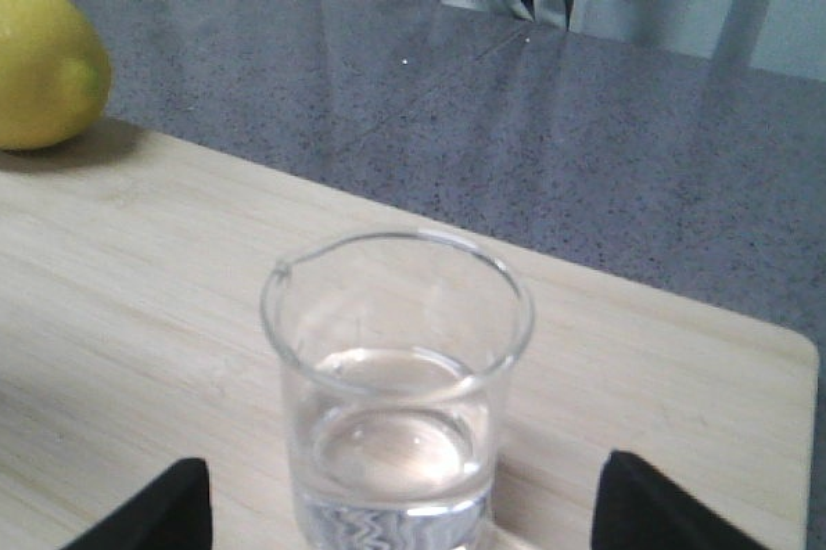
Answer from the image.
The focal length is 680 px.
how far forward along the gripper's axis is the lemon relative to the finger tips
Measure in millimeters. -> Approx. 166 mm.
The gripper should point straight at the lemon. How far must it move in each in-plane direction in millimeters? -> Left 133 mm and up 70 mm.
